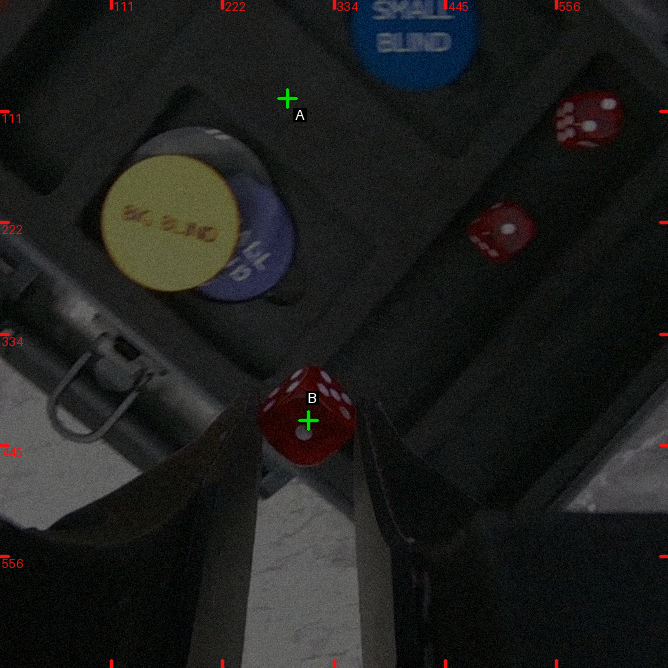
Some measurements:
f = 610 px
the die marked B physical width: 2.2 centimeters
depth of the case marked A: 21.3 centimeters
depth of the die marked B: 14.2 centimeters
